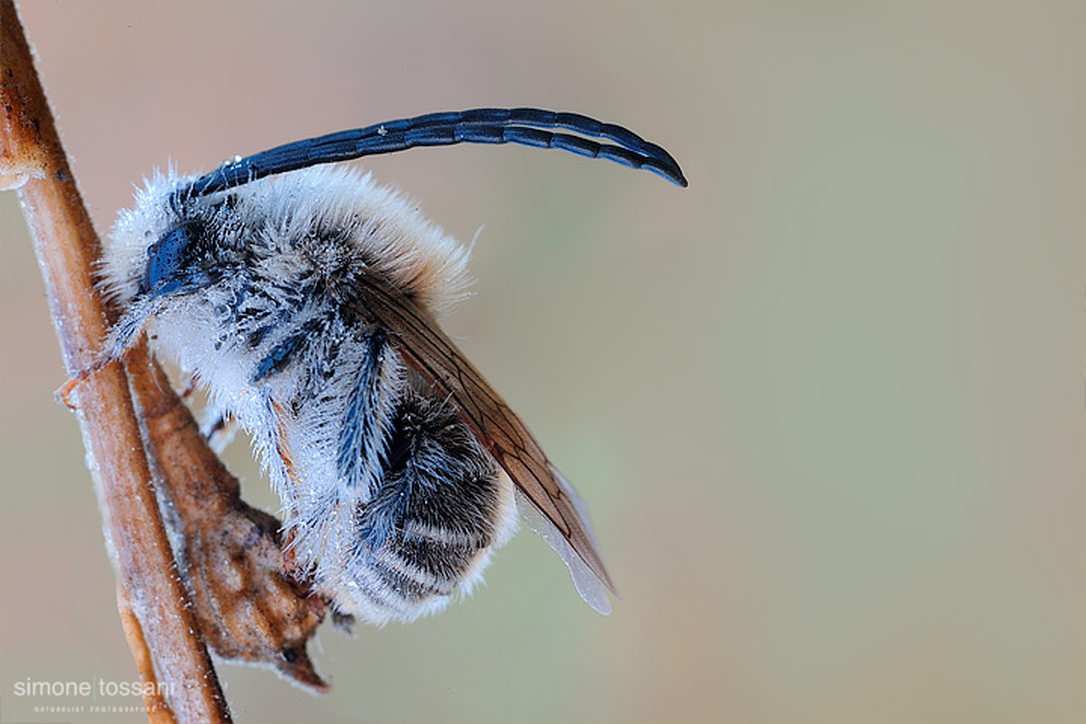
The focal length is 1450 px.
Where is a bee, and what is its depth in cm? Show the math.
Position in the image: (353, 358)
Edges: (236, 159), (602, 611)
Span in the image = √((602 − 236)² + (611 − 159)²) = 582 px
True span ≈ 1.3 cm
Distance = focal length × true span / span in the image = 1450 × 1.3 / 582 = 3.2 cm
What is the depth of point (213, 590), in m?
0.032
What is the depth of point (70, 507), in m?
0.042
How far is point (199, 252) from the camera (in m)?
0.033
